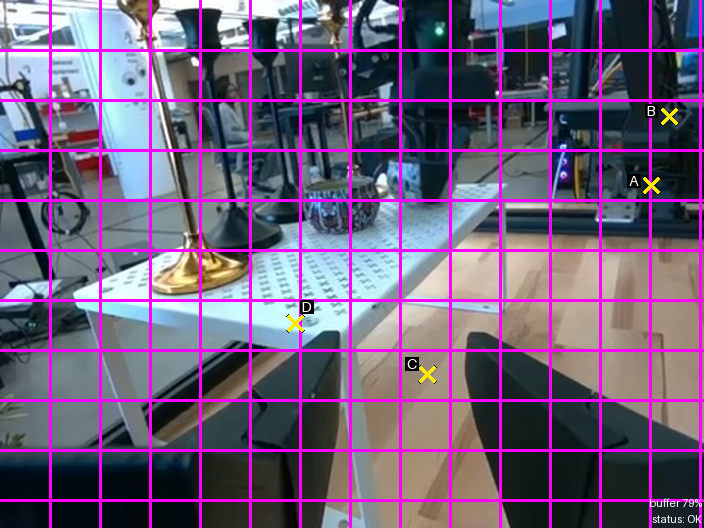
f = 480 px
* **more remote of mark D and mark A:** mark A
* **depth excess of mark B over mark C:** 208 mm
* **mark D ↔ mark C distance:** 187 mm
